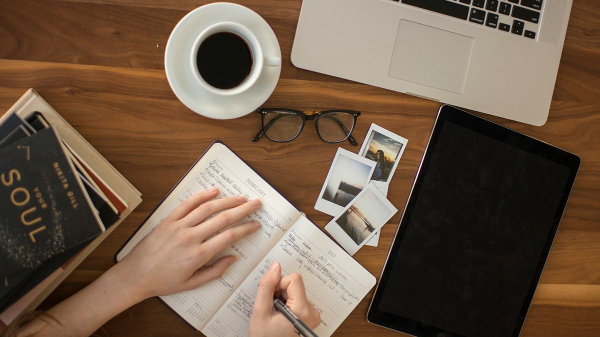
need width of the ruled notebook page near 243,249
Round it.
16 centimetres
How much is the width of the polaroid photo near 360,218? Round it.
5 centimetres
Compute the real length of the polaroid photo near 360,218. Round it.
9 centimetres
What width must the gripper clear to close on the white coffee cup? Round it.
8 centimetres
